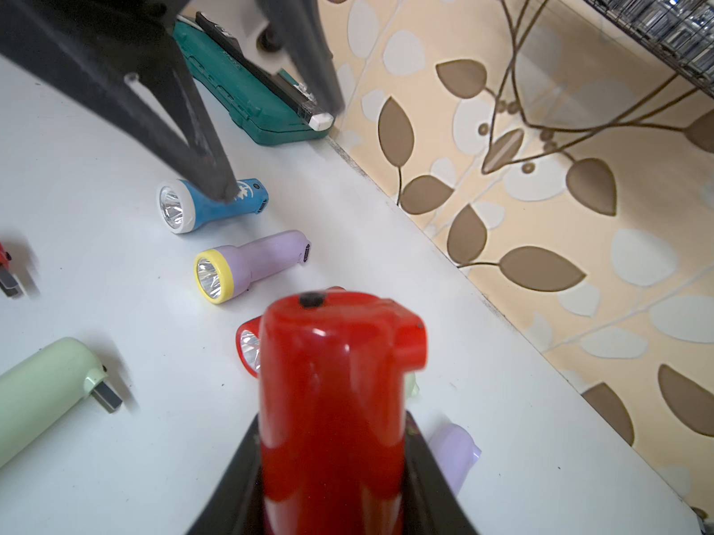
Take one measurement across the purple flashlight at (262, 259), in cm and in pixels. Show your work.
Actual size: about 12.7 cm
Edge pixels: (198, 281), (310, 244)
Size in the image = sqrt((310 - 198)^2 + (281 - 244)^2) = 118 px
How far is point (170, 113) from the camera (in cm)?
12.9
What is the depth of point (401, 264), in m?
0.466
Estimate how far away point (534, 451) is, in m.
0.356
